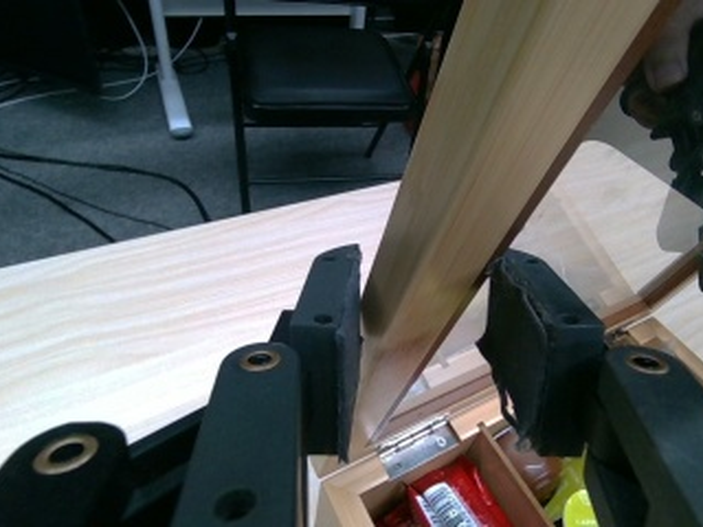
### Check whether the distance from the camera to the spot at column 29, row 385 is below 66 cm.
yes

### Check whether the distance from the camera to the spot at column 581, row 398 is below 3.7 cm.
no

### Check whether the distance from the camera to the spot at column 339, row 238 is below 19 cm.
no

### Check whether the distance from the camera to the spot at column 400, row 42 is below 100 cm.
no

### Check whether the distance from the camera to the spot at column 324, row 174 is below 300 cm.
yes

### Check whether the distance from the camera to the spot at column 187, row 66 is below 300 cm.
yes

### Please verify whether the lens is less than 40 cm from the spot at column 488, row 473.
yes

